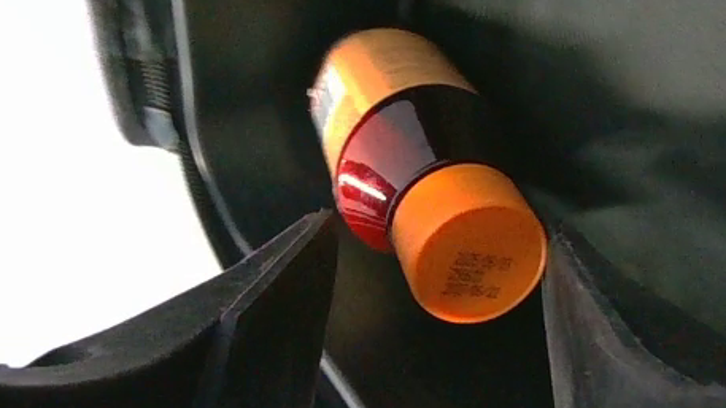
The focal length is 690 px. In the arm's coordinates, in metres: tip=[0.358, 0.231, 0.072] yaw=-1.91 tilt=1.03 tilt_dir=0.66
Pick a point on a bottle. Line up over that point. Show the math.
Bottle: pixel (432, 205)
Where the gripper would land: (606, 170)
Error right in the image ≈ 0.011 m (measured in the arm's xy plane; from this camera angle, the point appears left of the landing spot)
Error up in the image ≈ 0.012 m (measured in the arm's xy plane; from this camera angle, the point appears below the landing spot)
Image right, in the arm's axes = (cos(yaw), sin(yaw)) = (cos(-1.91), sin(-1.91)) = (-0.333, -0.943)
Image up, in the arm's axes = (-sin(yaw), cos(yaw)) = (0.943, -0.333)
Move = error right · image right + error up · image up = 0.011 · (-0.333, -0.943) + 0.012 · (0.943, -0.333) = (0.008, -0.014) m
New position = tip + move = (0.358, 0.231) + (0.008, -0.014) = (0.366, 0.217) m
Distance to move = √(0.008² + (-0.014)²) = 0.016 m
Lined up to begin with (within 0.02 m)? 0.016 < 0.02, so yes
